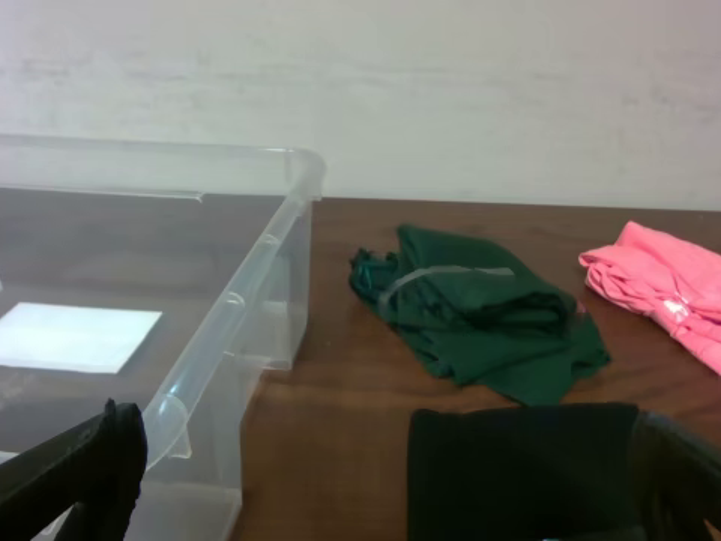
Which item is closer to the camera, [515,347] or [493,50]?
[515,347]

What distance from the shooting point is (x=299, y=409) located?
1.069 ft

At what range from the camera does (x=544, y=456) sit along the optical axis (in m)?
0.276

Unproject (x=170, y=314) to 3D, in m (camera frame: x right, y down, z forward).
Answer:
(-0.153, 0.036, 0.403)

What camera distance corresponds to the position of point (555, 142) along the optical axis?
1.830 feet

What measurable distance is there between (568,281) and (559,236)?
9.3cm

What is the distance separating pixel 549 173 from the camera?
57.7 centimetres

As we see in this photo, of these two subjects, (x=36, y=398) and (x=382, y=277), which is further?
(x=382, y=277)

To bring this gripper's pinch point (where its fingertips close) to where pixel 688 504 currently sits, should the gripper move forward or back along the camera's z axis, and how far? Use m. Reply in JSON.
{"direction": "back", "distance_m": 0.019}

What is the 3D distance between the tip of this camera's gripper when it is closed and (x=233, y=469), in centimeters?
20.6

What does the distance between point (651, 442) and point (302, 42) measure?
0.527m

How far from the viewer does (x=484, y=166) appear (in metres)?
0.578

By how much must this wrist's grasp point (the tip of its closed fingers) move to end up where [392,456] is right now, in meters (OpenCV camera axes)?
(0.015, 0.077, 0.198)

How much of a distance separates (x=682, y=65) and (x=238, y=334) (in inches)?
22.18

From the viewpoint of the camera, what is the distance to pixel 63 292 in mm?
429

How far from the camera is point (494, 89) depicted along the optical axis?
53.1cm

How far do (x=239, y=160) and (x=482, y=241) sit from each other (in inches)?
9.03

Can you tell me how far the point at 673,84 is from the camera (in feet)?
1.692

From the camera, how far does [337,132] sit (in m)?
0.568

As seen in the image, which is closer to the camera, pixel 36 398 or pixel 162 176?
pixel 36 398

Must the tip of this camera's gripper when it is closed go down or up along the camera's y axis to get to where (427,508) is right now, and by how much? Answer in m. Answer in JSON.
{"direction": "down", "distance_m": 0.091}

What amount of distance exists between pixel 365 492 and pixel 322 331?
0.148 meters

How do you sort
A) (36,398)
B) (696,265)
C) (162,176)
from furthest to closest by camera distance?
(696,265), (162,176), (36,398)

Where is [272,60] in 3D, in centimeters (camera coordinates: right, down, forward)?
(-9.5, -22.8, 53.2)

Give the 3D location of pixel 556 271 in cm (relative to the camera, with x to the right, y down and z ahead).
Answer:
(19.4, 0.1, 47.1)

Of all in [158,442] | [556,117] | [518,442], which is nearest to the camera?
[158,442]

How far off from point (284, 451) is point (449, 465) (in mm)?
99
